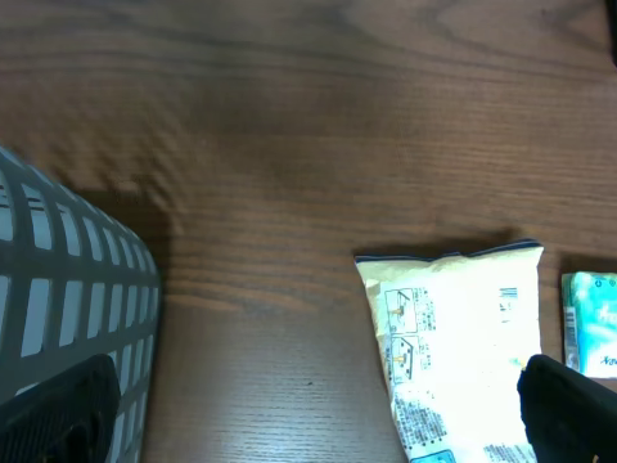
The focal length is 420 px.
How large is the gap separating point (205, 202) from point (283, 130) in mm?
87

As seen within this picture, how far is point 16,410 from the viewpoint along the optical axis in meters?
0.07

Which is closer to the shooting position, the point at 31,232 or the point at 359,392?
the point at 31,232

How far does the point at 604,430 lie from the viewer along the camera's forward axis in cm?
6.3

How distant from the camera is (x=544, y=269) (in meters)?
0.33

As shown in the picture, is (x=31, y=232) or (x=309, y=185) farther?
(x=309, y=185)

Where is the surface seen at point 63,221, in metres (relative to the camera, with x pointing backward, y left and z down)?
(-0.174, 0.101, -0.004)

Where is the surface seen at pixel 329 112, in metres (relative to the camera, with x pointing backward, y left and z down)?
(-0.346, -0.018, -0.098)

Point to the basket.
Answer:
(17,283)

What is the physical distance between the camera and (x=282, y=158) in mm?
341

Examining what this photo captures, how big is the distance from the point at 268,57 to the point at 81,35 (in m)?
0.16

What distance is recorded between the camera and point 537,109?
0.34 meters

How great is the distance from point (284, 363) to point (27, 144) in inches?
10.83

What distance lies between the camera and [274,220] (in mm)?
333

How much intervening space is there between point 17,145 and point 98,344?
0.23m

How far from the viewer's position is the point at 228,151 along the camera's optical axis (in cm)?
34.2

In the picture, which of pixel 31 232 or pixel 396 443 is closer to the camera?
pixel 31 232

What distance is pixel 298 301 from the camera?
0.32 m
